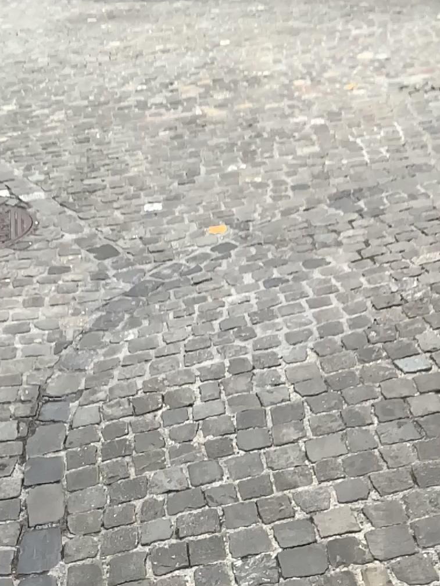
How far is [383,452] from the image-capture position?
2375 millimetres

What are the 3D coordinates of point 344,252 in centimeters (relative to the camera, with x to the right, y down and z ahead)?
(48, -16, 360)

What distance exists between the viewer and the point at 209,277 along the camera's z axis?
3566 millimetres

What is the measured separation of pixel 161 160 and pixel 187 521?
3.06 meters

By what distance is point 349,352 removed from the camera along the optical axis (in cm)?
285

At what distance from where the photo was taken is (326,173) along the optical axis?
15.1 feet

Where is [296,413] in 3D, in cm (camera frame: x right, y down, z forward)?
(22, 34, 260)

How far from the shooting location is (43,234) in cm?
423

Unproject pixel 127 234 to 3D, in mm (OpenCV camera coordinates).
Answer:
(-411, -256, 4119)

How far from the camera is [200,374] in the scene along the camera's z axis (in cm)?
289

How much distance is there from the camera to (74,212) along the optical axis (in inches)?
175

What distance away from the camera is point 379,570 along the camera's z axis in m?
2.00

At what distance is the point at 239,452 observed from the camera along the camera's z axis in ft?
8.16
